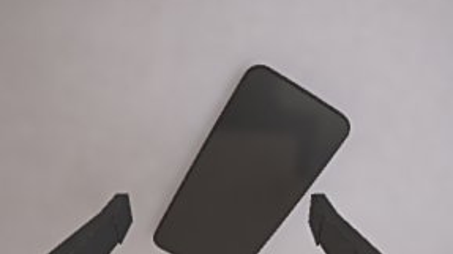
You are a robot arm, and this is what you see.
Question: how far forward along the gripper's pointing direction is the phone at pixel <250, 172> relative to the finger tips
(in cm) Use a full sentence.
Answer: Only counting the approach direction, the phone at pixel <250, 172> is forward of the fingertip plane by 2.8 cm.

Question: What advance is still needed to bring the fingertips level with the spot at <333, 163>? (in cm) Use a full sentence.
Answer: The approach-axis offset between the TCP and the spot at <333, 163> is 3.3 cm.

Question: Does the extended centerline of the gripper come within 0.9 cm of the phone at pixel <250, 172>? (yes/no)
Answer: no

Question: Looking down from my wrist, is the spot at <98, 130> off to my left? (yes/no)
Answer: yes

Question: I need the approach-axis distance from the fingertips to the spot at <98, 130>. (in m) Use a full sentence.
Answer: Looking down the gripper's axis, the fingertips are behind the spot at <98, 130> by 0.040 m.

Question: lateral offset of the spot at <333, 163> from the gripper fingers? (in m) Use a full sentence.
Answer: The lateral offset of the spot at <333, 163> from the gripper fingertips is 0.070 m right.

